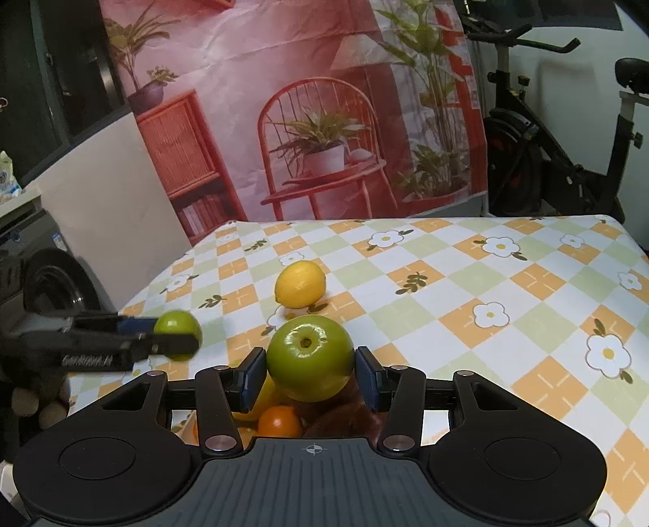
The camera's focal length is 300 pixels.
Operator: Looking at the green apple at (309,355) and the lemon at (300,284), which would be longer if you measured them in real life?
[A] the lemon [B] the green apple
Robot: A
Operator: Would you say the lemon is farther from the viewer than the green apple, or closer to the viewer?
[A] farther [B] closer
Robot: A
